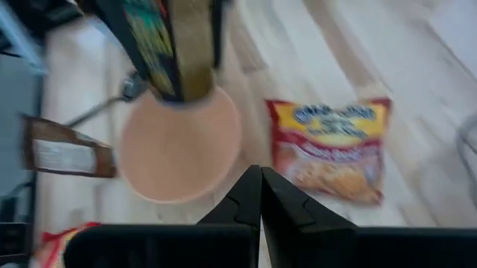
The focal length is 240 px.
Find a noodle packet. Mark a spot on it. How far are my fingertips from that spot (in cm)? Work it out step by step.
Where the fingertips would meet: pixel (261, 176), depth ≈ 10.9 cm
Noodle packet: pixel (326, 140), depth ≈ 24.8 cm
Ahead = object depth - fingertip depth = 24.8 - 10.9 = 13.9 cm
Right of the fingertips ≈ 8.0 cm
Down from the fingertips ≈ -1.3 cm
Straight-line distance = √(ahead² + right² + down²) = √(13.9² + 8.0² + (-1.3)²) = 16.1 cm
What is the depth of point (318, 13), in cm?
37.8
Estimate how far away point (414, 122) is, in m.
0.289
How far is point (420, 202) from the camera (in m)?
0.259
